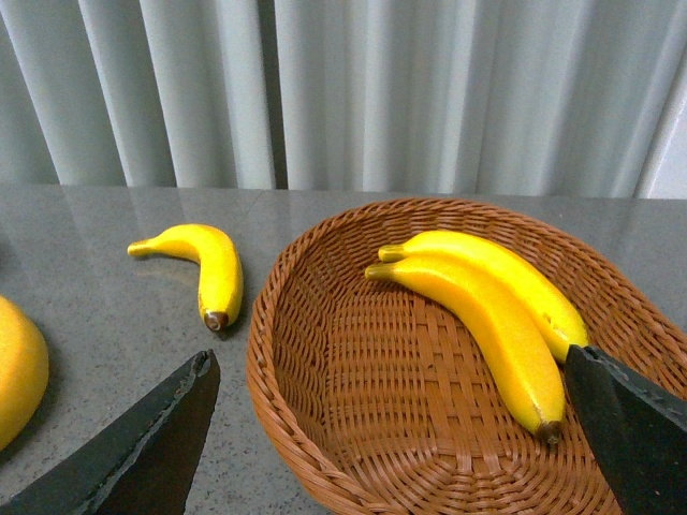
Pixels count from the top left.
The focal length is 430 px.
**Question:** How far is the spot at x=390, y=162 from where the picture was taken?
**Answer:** 25.2 in.

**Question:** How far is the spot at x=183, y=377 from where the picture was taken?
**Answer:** 3.4 in.

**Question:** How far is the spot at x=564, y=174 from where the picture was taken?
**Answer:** 25.1 in.

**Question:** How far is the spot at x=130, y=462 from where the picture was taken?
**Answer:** 2.6 in.

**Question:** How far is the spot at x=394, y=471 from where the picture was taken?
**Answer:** 9.3 in.

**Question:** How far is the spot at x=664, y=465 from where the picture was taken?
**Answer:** 2.9 in.

